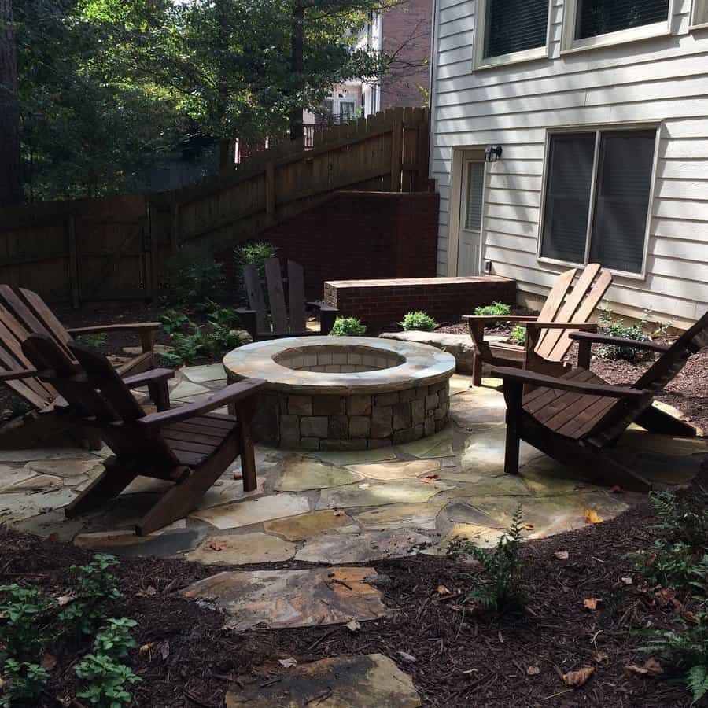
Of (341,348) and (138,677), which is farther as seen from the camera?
(341,348)

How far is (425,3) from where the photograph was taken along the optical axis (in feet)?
84.0

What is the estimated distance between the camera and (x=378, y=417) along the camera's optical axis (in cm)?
502

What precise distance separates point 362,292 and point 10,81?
5840mm

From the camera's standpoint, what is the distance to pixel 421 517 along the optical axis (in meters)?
3.84

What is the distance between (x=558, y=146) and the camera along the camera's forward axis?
8.65 metres

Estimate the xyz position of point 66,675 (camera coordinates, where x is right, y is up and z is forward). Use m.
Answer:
(-0.92, -1.03, 2.40)

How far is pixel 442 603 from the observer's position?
2844 millimetres

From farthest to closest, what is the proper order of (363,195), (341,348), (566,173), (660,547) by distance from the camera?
(363,195) → (566,173) → (341,348) → (660,547)

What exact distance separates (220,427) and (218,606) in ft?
4.95

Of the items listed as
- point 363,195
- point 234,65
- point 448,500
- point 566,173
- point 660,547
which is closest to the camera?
point 660,547

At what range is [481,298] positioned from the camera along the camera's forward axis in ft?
30.9

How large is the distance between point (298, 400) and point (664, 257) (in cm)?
423

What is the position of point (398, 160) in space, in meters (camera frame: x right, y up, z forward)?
(0.68, 2.97, 11.46)

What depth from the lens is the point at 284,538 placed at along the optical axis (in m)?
3.57

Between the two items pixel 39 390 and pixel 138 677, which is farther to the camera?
pixel 39 390

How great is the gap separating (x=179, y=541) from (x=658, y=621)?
2095 mm

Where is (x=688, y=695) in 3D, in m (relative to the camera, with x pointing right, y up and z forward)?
(1.01, -1.03, 2.25)

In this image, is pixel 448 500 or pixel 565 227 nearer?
pixel 448 500

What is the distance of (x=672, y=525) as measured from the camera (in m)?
3.07

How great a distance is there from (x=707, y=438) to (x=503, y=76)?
20.3ft

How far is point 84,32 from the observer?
10977 mm

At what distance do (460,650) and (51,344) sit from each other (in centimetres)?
212
